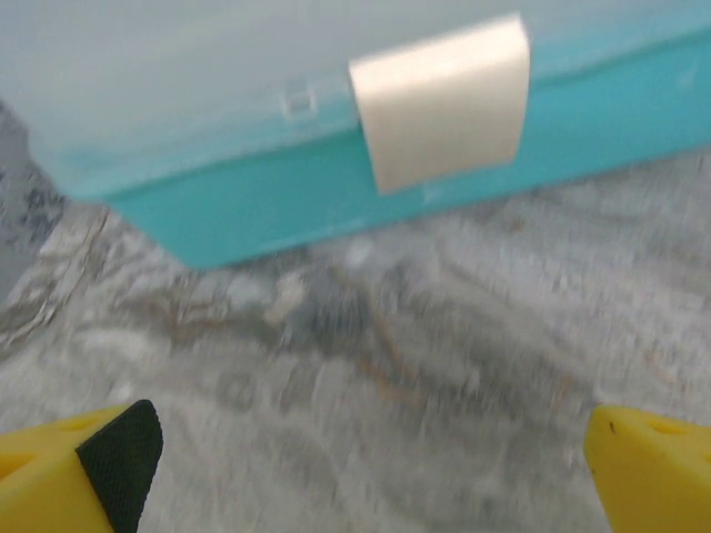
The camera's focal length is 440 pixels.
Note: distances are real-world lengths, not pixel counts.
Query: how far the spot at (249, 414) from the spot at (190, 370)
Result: 3.5 centimetres
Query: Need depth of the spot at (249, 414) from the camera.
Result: 16.4 centimetres
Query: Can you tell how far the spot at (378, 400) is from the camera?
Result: 15.7 centimetres
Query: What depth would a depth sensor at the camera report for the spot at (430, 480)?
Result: 14.0 centimetres
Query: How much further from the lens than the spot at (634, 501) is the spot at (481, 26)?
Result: 3.9 centimetres
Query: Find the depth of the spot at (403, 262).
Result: 18.4 centimetres
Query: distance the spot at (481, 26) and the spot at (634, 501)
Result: 11.5 centimetres
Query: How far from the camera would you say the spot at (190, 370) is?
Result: 17.9 centimetres
